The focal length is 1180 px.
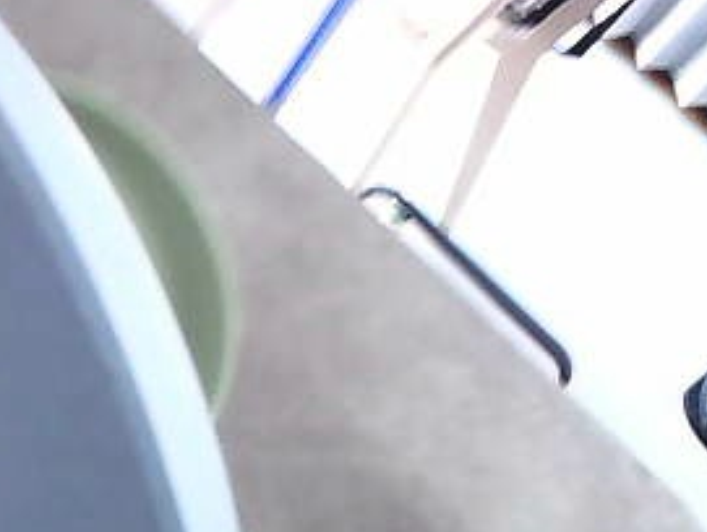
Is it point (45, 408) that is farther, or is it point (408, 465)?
point (408, 465)

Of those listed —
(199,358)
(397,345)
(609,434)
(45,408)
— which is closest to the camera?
(45,408)

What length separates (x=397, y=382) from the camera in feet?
2.633

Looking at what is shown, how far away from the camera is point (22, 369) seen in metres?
0.138

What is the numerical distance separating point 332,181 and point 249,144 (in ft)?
0.236

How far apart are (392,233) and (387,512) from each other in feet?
0.847

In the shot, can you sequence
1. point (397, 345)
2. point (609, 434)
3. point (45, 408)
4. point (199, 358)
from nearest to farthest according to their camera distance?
point (45, 408)
point (199, 358)
point (397, 345)
point (609, 434)

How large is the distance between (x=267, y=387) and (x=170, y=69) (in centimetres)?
28.1

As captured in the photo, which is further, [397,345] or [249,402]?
[397,345]

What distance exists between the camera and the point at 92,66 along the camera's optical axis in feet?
2.746

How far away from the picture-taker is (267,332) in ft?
2.503

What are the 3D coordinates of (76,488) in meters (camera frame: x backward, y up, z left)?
(-0.136, -0.026, 0.032)

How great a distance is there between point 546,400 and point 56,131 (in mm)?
800

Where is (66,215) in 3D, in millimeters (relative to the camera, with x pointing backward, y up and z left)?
(-102, 5, 25)

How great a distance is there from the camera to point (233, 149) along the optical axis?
0.867m

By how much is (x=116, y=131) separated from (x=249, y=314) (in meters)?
0.286

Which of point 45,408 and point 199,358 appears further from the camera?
point 199,358

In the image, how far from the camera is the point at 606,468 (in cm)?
86.9

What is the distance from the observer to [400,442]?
2.512 ft

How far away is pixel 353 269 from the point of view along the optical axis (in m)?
0.854

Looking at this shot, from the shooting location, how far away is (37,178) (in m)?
0.102

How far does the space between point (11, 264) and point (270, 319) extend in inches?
25.17

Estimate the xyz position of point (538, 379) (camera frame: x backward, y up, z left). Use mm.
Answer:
(-892, -85, -137)
